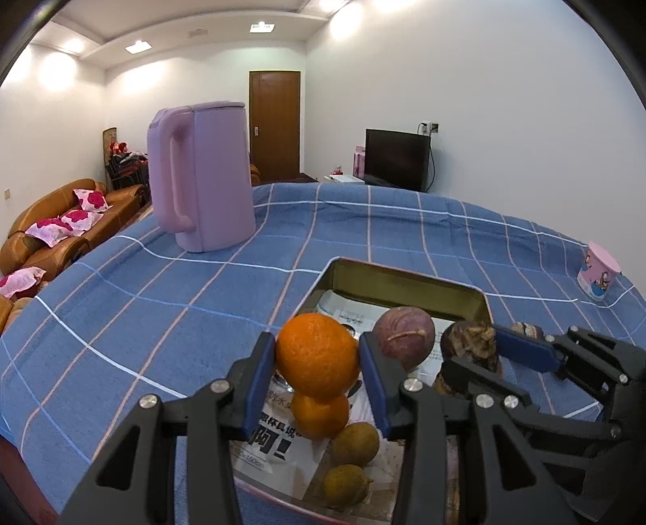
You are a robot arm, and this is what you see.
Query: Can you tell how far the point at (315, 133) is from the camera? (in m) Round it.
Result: 3.37
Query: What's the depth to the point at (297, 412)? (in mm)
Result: 124
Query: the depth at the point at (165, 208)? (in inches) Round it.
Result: 10
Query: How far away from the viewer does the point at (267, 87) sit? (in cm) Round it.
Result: 316
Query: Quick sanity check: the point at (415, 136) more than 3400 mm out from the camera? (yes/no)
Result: no
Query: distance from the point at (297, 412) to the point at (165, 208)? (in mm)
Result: 258
